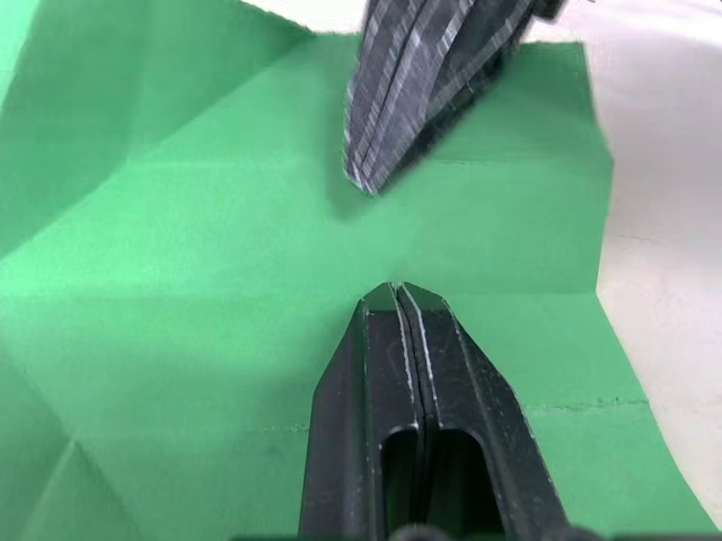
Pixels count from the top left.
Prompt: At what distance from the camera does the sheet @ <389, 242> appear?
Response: roughly 10.4 cm

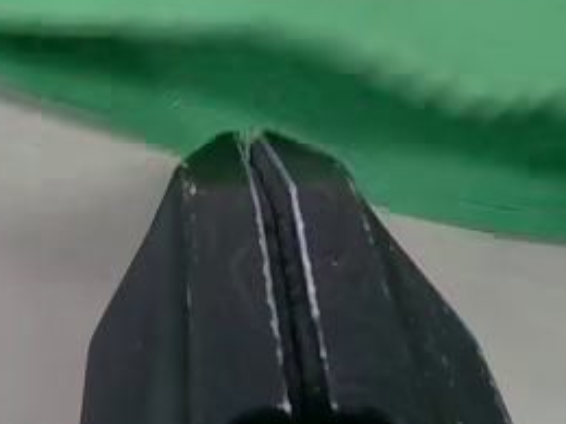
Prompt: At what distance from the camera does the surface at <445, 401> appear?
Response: roughly 6.4 cm

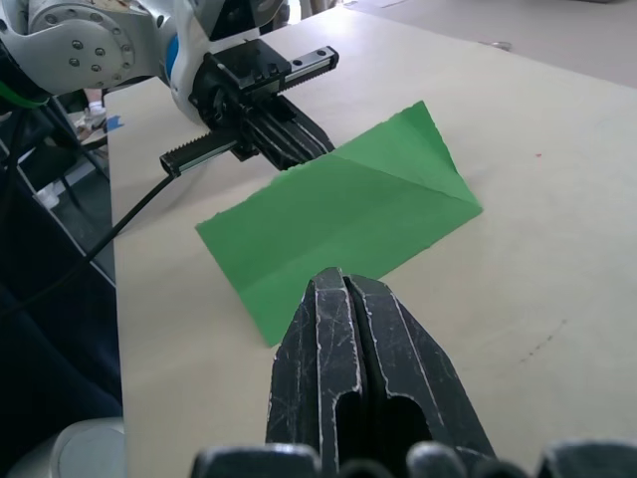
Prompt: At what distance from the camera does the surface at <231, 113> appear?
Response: roughly 22.1 cm

